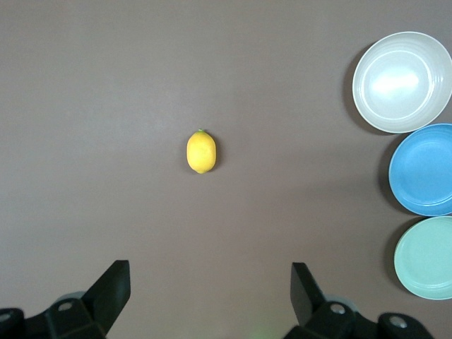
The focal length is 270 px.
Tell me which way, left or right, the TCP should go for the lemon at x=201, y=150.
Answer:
Left
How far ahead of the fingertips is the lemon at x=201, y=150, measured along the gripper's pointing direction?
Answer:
409 mm
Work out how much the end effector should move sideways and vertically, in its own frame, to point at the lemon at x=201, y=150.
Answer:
Left by 45 mm, up by 73 mm
